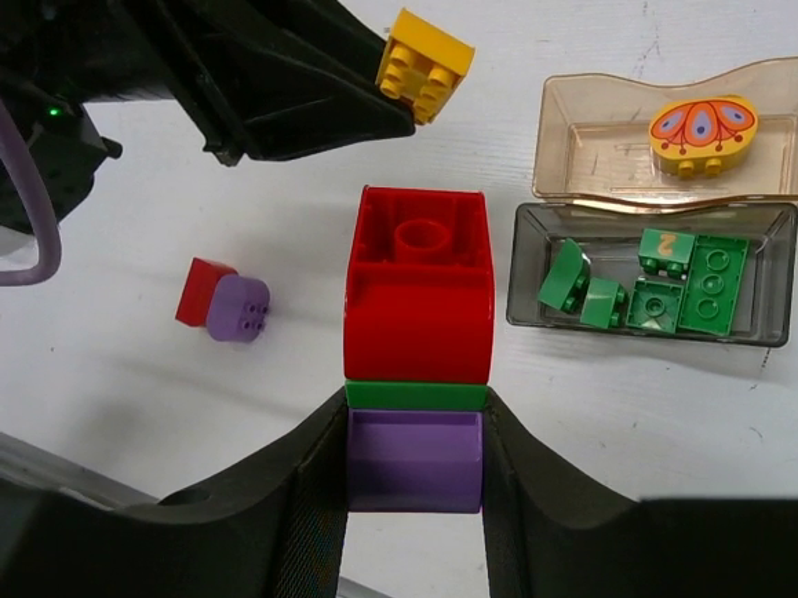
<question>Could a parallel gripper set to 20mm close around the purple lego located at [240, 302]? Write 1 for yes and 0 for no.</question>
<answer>0</answer>
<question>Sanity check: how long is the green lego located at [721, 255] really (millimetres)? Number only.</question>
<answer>63</answer>
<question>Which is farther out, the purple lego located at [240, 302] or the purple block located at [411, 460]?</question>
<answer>purple lego</answer>
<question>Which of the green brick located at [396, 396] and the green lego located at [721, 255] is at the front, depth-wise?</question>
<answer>green brick</answer>
